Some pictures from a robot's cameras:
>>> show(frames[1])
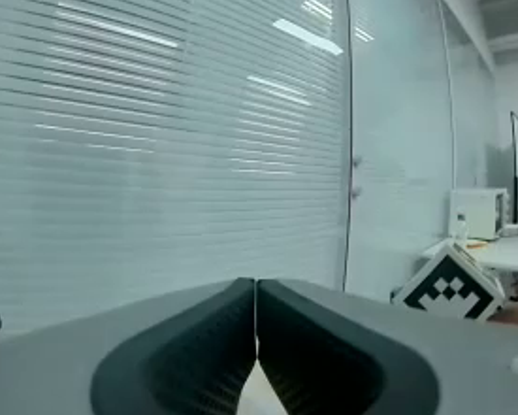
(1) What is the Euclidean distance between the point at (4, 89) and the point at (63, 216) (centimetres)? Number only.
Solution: 21.8
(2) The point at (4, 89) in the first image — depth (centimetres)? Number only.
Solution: 31.7
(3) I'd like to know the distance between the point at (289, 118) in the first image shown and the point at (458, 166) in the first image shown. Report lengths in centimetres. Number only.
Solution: 148.4
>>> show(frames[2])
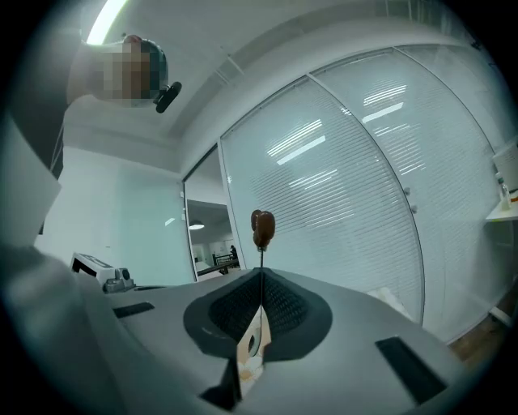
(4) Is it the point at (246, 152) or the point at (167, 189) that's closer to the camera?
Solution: point at (246, 152)
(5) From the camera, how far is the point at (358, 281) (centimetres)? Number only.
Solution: 47.2
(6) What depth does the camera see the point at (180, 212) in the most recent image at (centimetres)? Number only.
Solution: 145.5
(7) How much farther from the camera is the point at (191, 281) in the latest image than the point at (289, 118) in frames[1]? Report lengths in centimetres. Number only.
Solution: 56.5
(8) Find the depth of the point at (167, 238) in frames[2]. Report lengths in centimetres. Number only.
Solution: 122.6
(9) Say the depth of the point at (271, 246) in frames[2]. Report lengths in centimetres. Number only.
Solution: 77.7
